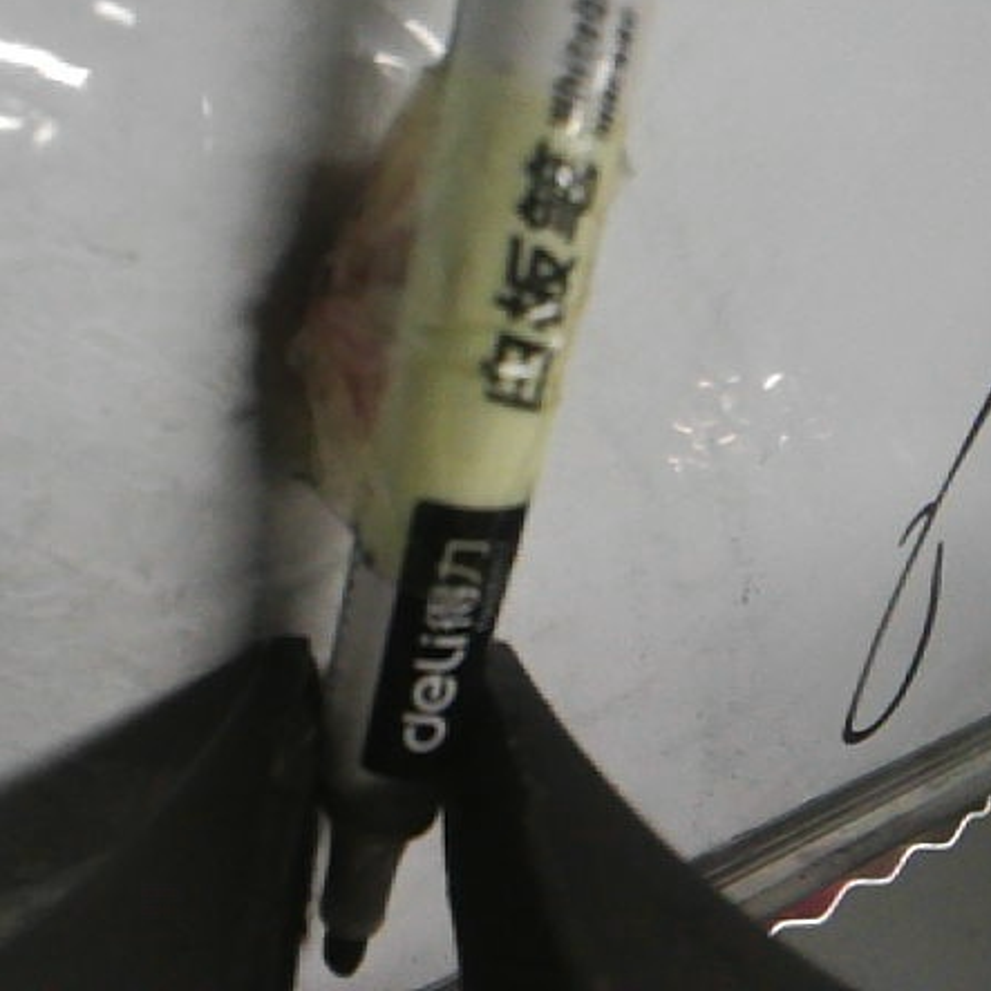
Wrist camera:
Report the horizontal and vertical correction that brings the gripper in line with the white marker at (515, 365).
Options: right 10 mm, then down 45 mm | right 10 mm, then up 45 mm
Answer: right 10 mm, then up 45 mm
